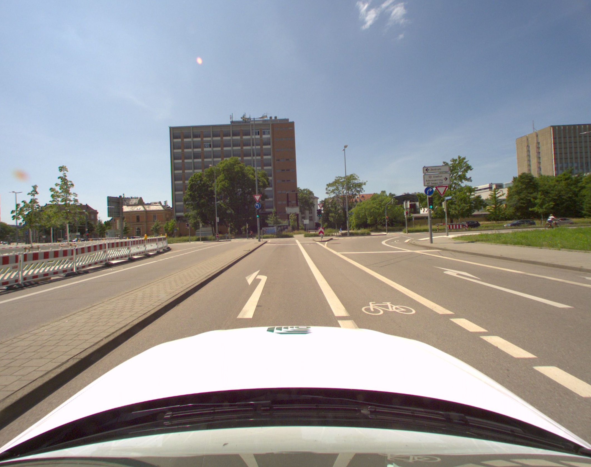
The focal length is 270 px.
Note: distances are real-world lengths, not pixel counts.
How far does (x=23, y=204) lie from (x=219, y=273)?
69.5ft

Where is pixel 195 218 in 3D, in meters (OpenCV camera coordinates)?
(-22.49, -3.38, 59.04)

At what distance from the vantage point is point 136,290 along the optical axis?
19.9 ft

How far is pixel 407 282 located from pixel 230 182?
6018 centimetres

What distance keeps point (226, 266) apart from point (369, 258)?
6483mm

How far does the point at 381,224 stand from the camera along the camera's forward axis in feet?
215

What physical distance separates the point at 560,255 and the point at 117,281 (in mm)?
15859

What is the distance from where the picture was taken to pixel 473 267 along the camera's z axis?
9.63 metres

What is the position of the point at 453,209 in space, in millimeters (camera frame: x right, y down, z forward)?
(31570, -4755, 55049)

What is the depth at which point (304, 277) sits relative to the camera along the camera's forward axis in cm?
818

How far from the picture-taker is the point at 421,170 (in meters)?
18.4

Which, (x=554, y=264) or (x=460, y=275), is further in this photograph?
(x=554, y=264)

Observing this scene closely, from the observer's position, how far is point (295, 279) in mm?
7752

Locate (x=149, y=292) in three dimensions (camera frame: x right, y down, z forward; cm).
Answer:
(-327, 130, 592)

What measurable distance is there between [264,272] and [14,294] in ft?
23.0

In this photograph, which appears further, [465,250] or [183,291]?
[465,250]

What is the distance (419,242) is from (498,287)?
14.9m

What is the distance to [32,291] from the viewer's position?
24.8ft

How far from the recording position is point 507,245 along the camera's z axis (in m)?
14.7

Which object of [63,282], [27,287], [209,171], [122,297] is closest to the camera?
[122,297]

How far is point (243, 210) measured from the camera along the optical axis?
6528 cm

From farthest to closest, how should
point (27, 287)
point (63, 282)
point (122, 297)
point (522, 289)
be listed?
point (63, 282)
point (27, 287)
point (522, 289)
point (122, 297)
